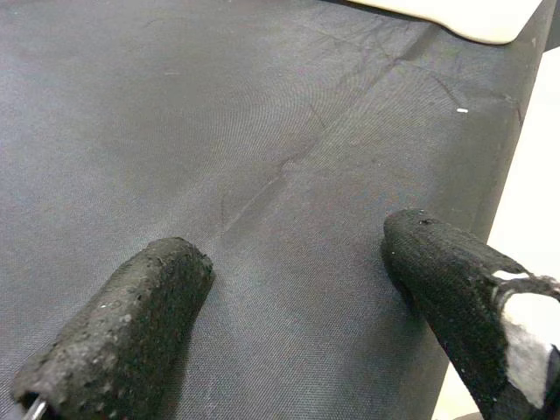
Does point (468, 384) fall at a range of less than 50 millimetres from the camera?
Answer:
no
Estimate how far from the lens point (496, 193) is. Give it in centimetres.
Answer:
14.9 centimetres
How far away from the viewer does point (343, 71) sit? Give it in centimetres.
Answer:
19.5 centimetres
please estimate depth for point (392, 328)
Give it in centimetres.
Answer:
10.1 centimetres
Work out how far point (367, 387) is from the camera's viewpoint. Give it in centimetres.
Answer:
9.0 centimetres
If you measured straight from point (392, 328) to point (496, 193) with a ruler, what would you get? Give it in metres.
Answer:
0.086 metres
